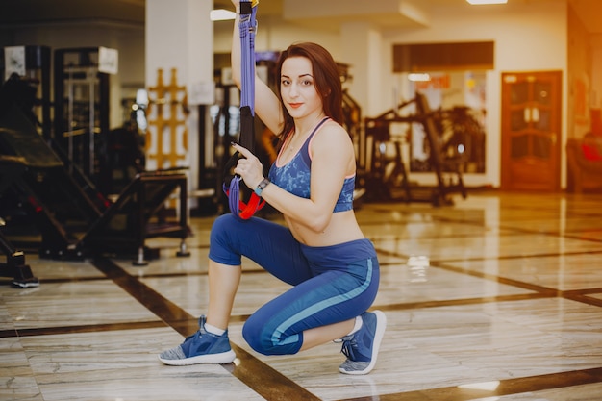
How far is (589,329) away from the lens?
3.24 m

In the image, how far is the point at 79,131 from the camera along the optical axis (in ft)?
29.3

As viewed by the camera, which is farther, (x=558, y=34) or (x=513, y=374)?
(x=558, y=34)

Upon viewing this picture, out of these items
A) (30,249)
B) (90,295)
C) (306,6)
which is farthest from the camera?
(306,6)

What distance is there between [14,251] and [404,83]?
11761mm

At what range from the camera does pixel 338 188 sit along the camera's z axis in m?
2.31

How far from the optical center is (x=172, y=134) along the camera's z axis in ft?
26.8

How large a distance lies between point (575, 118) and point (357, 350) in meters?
12.9

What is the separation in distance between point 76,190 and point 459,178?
667cm

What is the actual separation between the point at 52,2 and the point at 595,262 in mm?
11191

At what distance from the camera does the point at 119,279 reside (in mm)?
4527

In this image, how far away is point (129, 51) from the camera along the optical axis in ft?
51.8

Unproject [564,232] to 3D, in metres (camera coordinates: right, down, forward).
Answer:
(2.44, 0.29, 7.14)

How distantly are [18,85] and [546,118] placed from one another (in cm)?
1061

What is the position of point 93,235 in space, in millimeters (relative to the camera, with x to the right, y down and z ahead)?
(-1393, 233, 5164)

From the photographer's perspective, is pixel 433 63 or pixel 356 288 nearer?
pixel 356 288

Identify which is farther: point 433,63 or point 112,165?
point 433,63

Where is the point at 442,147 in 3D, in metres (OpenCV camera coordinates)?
(2.54, -0.95, 13.74)

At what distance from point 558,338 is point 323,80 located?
150 cm

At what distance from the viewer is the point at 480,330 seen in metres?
3.24

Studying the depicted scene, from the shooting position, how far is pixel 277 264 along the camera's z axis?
8.48ft

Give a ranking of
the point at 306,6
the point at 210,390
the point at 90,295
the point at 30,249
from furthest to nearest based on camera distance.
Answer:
the point at 306,6
the point at 30,249
the point at 90,295
the point at 210,390

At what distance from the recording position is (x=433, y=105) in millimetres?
17438
